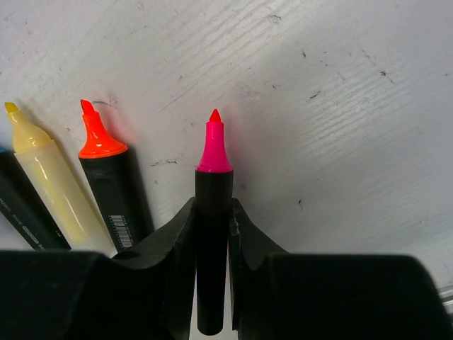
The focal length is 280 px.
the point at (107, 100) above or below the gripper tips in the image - Above.
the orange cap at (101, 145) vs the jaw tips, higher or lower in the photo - Higher.
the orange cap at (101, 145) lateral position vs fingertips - 57 mm left.
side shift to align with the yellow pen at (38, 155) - 96 mm left.
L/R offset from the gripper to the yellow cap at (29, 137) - 100 mm left.
